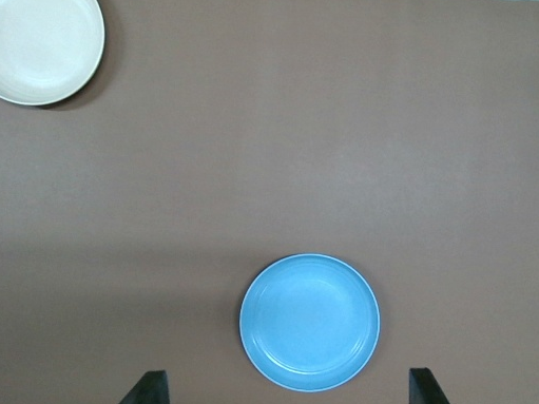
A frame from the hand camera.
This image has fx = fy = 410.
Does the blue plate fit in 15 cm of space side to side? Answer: No
